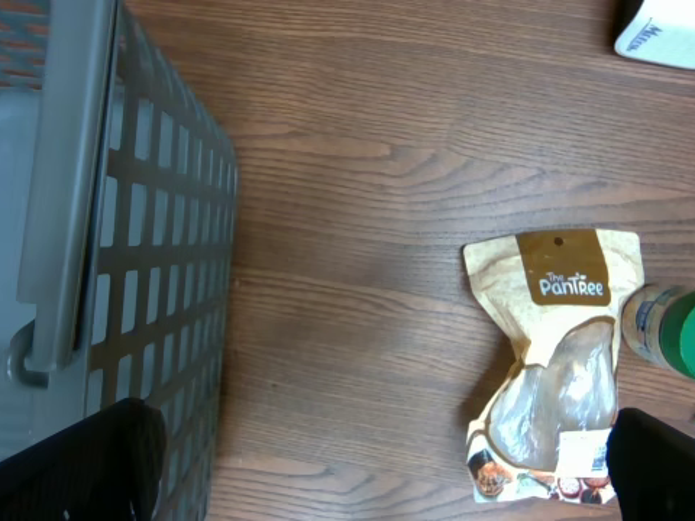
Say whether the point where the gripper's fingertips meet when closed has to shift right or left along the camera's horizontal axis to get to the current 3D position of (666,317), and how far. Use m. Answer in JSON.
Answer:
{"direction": "right", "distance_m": 0.221}

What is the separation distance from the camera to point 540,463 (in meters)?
0.358

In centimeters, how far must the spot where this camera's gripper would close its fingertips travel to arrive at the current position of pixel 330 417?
33.5

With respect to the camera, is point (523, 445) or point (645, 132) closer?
point (523, 445)

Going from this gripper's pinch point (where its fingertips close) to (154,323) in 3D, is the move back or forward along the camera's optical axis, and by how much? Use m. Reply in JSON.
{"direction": "forward", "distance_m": 0.134}

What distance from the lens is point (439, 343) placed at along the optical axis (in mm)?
403

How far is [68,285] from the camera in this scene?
0.148 meters

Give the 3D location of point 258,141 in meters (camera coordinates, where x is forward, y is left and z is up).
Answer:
(0.413, 0.076, 0.103)

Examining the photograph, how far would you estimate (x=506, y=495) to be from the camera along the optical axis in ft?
1.208

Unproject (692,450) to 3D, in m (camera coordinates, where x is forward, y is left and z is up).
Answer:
(0.069, -0.054, -0.030)

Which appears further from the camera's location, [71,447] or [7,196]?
[7,196]

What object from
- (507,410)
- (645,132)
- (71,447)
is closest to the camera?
(71,447)

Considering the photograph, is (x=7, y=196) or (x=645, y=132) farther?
(x=7, y=196)

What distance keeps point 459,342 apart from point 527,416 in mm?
81

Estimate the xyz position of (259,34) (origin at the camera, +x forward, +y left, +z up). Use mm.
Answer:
(411, 75, 195)

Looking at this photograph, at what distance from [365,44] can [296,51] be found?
2.37 inches

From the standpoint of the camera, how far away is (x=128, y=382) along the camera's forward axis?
20.0 cm

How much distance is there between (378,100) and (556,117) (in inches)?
6.06

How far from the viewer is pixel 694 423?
1.262ft

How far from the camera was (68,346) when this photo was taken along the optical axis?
152mm

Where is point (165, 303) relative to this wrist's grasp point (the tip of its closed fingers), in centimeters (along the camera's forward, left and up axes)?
(14.8, 9.7, 1.3)

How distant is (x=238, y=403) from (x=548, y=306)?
0.274m

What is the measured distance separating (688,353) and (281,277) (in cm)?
31.5

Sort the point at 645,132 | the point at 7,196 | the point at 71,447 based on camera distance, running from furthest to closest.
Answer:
the point at 7,196 > the point at 645,132 > the point at 71,447

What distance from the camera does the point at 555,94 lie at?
390 millimetres

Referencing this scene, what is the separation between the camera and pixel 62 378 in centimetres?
15.9

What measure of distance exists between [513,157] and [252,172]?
0.225 m
